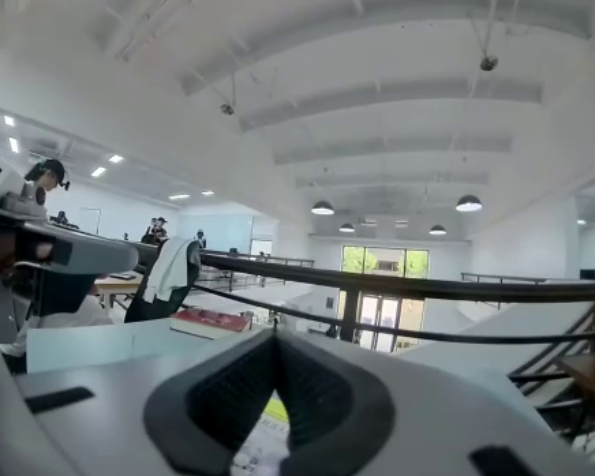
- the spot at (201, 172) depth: 3.45 metres
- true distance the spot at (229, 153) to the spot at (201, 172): 0.87 metres
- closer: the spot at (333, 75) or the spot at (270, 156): the spot at (333, 75)
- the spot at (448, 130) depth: 3.37 metres
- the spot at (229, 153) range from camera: 3.99 metres
